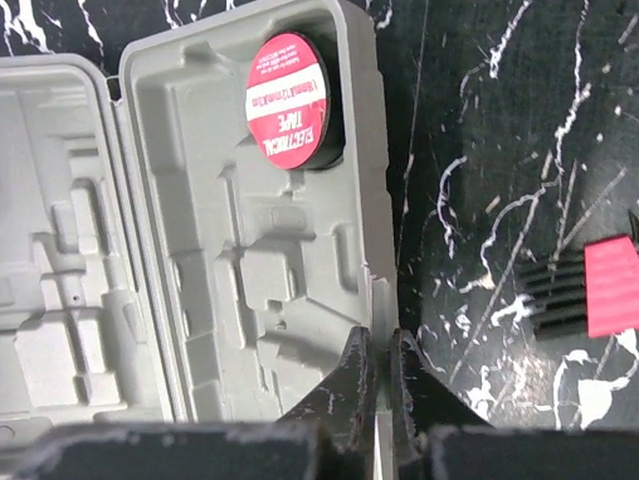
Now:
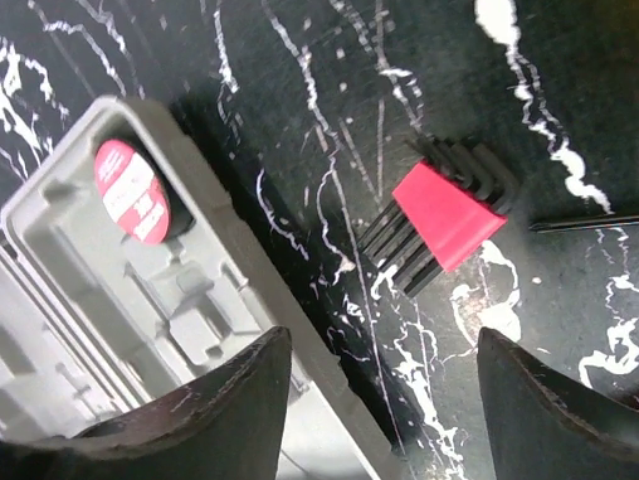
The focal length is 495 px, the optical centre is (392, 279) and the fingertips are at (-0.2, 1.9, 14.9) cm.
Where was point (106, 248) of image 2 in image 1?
[215, 138]
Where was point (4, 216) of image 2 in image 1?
[129, 51]
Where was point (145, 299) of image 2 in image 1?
[229, 211]
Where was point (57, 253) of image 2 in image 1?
[160, 116]
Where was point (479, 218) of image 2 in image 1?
out of view
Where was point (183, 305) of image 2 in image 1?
[267, 240]
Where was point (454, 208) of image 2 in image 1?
[631, 289]
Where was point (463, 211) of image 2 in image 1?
[636, 296]
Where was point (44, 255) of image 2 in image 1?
[147, 112]
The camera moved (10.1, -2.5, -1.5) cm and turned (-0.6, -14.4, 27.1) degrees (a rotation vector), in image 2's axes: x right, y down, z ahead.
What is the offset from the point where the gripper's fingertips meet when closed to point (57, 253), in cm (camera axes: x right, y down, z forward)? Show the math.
Same point in image 1: (160, 116)
Lens distortion: small
Without the rotation = (160, 116) rotated by (0.6, 14.4, -27.1) degrees = (250, 211)
Shift in x = 250 - 57 = 193 px
Pixels from centre = 250 - 392 = -142 px
Depth = (focal length · move right - pixels from centre · move ahead) / shift = (495 · 10.1 - (-142) · (-1.5)) / 193 = (4999.5 - 213) / 193 = 4786.5 / 193 = 24.8 cm
Right of the camera ≈ -17.1 cm
Down from the camera ≈ -1.3 cm
Offset = (right, down, depth) - fingertips = (-17.1, -1.3, 24.8) - (-0.2, 1.9, 14.9) = (-16.9, -3.2, 9.9) cm
Would closing now pinch that exact spot? no
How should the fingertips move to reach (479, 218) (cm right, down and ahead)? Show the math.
Same point in image 1: out of view, so can't triangulate
Depth by eye ≈ 16.6 cm
Right of the camera = (x - centre x) · depth / focal length = (479 - 392) · 16.6 / 495 = 2.9 cm
Down from the camera = (y - centre y) · depth / focal length = (218 - 279) · 16.6 / 495 = -2.0 cm
Offset = (right, down, depth) - fingertips = (2.9, -2.0, 16.6) - (-0.2, 1.9, 14.9) = (3.1, -3.9, 1.7) cm
Would closing now pinch that exact spot? no
